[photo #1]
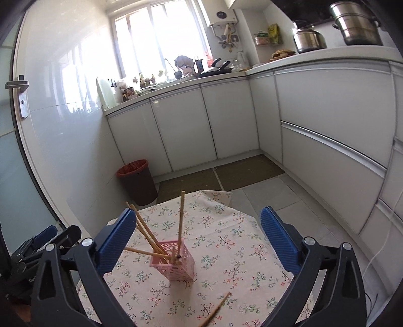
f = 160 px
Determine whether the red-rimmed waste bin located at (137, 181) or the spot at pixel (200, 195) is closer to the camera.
The spot at pixel (200, 195), by the look of it.
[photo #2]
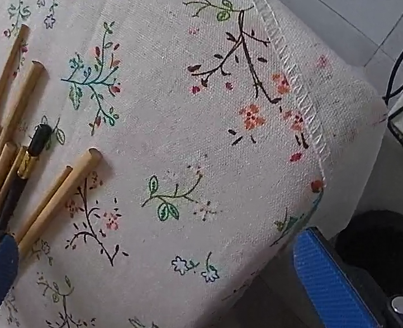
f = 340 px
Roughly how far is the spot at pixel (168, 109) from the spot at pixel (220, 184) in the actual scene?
Best guess: 40 mm.
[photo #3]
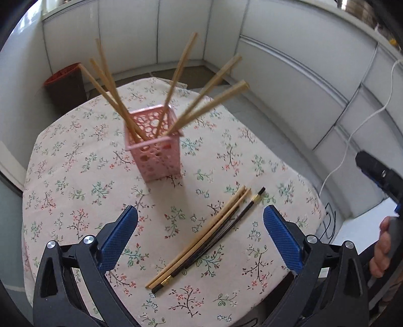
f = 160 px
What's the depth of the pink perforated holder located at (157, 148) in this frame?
Estimated at 195 mm.
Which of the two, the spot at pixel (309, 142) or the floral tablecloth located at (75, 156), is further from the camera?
It's the spot at pixel (309, 142).
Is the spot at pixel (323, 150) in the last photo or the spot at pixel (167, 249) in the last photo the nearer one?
I'd say the spot at pixel (167, 249) in the last photo.
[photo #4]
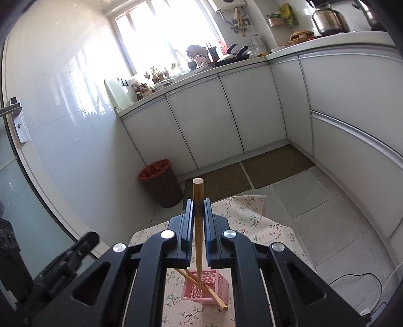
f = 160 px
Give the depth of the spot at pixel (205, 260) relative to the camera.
About 354 mm from the camera.
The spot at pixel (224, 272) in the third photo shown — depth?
Around 188 mm.
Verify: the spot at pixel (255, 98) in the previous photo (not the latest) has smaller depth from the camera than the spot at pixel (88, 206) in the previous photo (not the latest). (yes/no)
No
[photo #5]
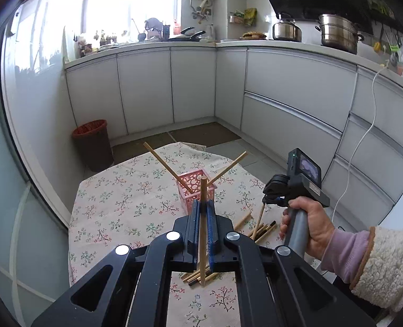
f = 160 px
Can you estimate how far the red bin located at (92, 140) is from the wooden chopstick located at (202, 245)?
Around 978 mm.
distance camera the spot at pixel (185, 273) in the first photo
Approximately 295 mm.
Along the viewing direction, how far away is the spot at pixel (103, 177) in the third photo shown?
Roughly 247 mm from the viewpoint.
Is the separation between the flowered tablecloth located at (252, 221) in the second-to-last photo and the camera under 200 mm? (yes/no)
No
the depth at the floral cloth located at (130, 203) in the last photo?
The depth is 427 mm.
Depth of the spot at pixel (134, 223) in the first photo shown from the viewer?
I'd say 101 mm.
